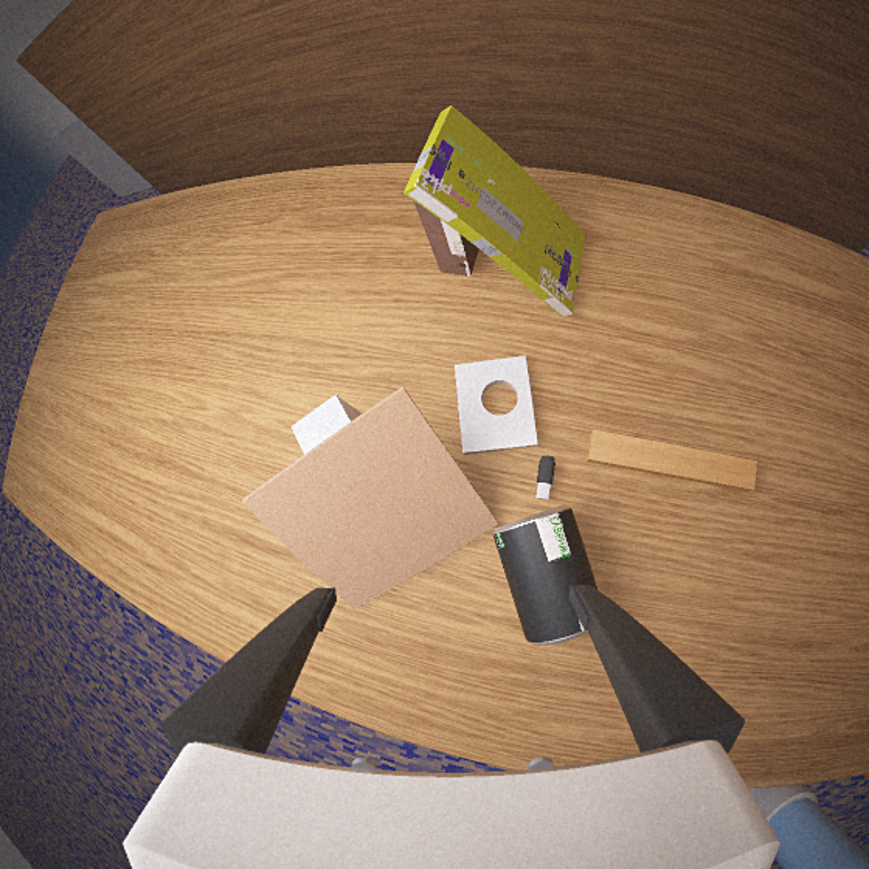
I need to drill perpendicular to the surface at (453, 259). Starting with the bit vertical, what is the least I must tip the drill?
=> About 90°
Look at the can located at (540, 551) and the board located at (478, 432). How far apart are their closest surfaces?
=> About 2.5 inches
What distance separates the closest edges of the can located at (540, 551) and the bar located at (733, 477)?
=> About 2.0 inches
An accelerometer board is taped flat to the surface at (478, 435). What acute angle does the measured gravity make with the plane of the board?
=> About 90°
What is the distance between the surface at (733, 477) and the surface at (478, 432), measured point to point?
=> About 10.4 inches
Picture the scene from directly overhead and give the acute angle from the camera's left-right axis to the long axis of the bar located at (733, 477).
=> About 13°
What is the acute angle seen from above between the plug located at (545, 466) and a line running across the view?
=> About 79°
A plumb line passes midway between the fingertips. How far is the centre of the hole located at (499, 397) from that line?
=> About 6.0 inches
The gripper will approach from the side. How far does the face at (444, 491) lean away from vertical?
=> About 50°
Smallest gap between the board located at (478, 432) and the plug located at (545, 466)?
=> About 0.4 inches
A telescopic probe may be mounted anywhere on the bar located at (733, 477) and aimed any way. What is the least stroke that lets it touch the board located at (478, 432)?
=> About 2.0 inches
